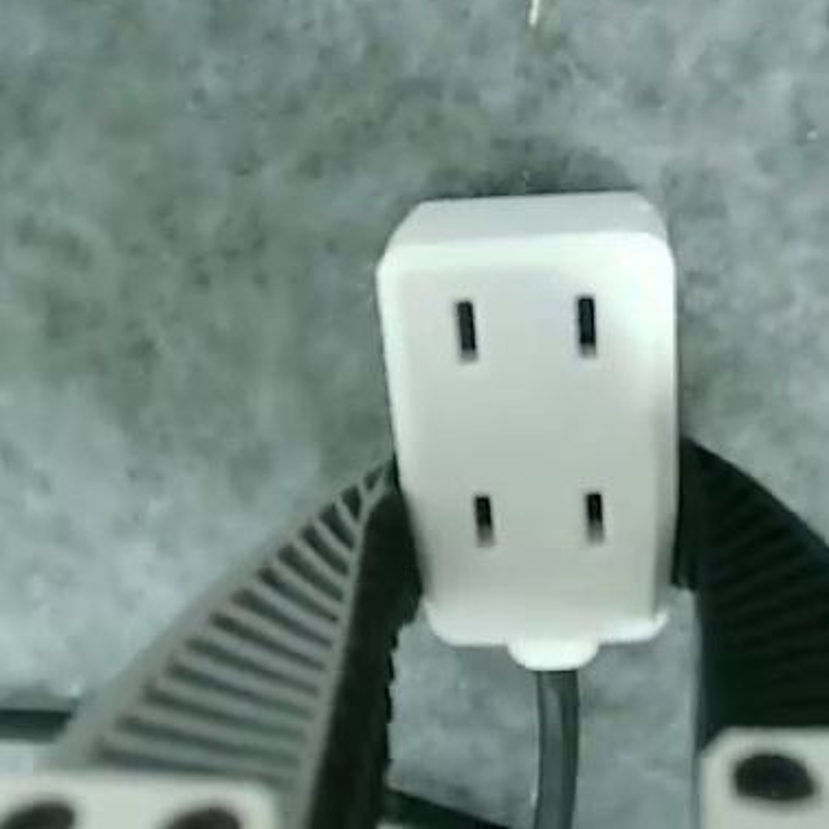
Edge to edge, the white rectangular plastic outlet block at (528, 311) spans 31 millimetres.
